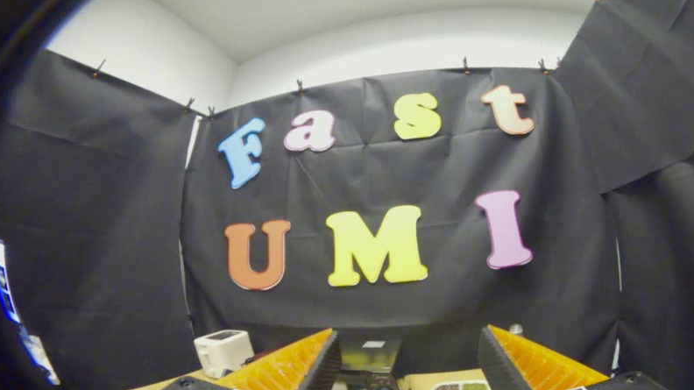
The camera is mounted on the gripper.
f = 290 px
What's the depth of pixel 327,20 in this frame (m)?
1.81 m, roughly.
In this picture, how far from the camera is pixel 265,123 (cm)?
Pixel 265,123 sits about 124 cm away.
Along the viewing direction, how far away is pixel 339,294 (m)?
Depth: 0.97 m.
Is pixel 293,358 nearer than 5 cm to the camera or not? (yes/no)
no
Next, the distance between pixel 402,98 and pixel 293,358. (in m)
Somewhere around 1.25 m.
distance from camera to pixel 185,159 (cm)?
Roughly 112 cm.
